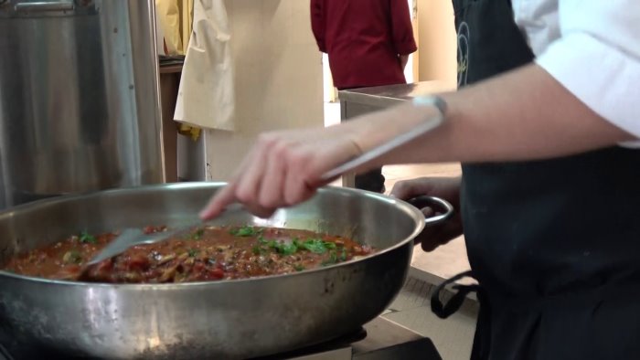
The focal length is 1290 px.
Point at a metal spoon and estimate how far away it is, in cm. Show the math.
Location: (338, 171)
Edges: (80, 272), (442, 116)
Apparent size = √((442 - 80)² + (272 - 116)²) = 394 px
Real size ≈ 41.0 cm
Distance from the camera = focal length · real size / apparent size = 1290 · 41.0 / 394 = 134.2 cm
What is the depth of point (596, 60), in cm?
128.8
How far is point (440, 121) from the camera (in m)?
1.321
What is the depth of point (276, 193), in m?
1.358
